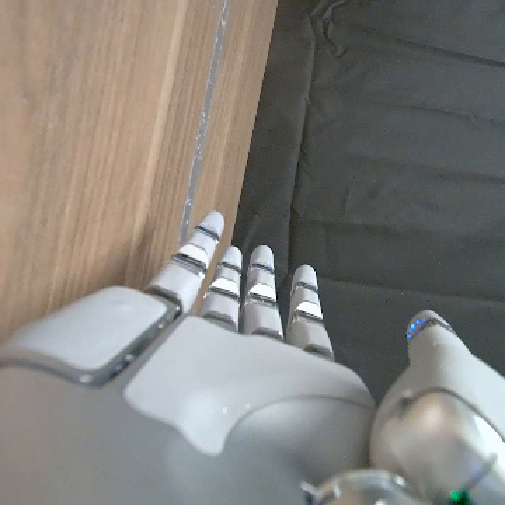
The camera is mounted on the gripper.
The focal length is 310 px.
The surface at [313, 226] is 13.2 centimetres above the table.
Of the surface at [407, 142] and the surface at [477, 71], the surface at [477, 71] is higher.
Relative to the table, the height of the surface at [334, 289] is 19.0 centimetres.
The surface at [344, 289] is 20.8 centimetres above the table.
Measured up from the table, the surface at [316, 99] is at 9.6 centimetres.
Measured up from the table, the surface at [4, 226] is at 0.0 centimetres.
